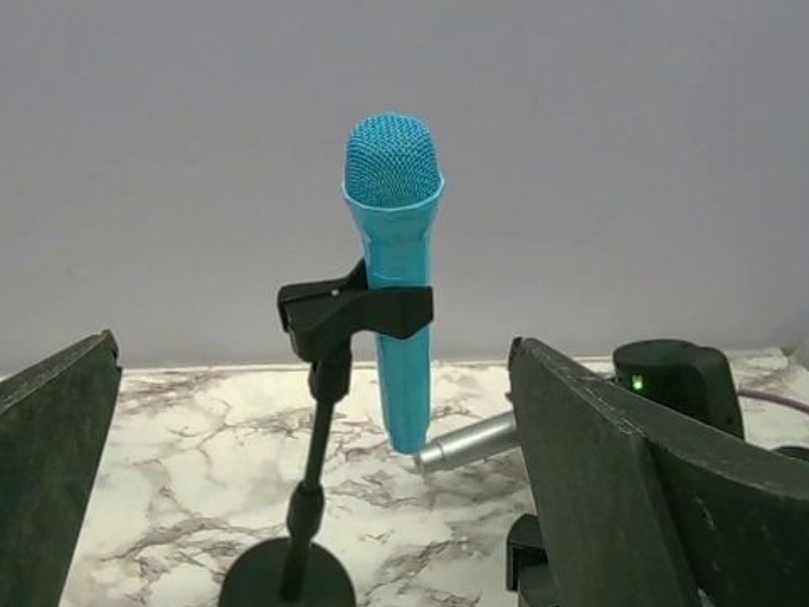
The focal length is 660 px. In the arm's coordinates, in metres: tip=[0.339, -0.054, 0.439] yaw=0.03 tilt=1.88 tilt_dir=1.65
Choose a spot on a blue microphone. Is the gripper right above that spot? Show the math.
Blue microphone: pixel (394, 184)
Where the gripper would land: below the picture
Error right in the picture ≈ 0.035 m
Error up in the picture ≈ 0.163 m
Picture right, in the arm's axes = (cos(yaw), sin(yaw)) = (cos(0.03), sin(0.03)) = (1.000, 0.030)
Picture up, in the arm's axes = (-sin(yaw), cos(yaw)) = (-0.030, 1.000)
Move = error right × picture right + error up × picture up = 0.035 × (1.000, 0.030) + 0.163 × (-0.030, 1.000) = (0.030, 0.164) m
Target = tip + move = (0.339, -0.054) + (0.030, 0.164) = (0.369, 0.110) m
Length of the move = √(0.030² + 0.164²) = 0.167 m
Lined up (within 0.02 m)? 0.167 ≥ 0.02, so no
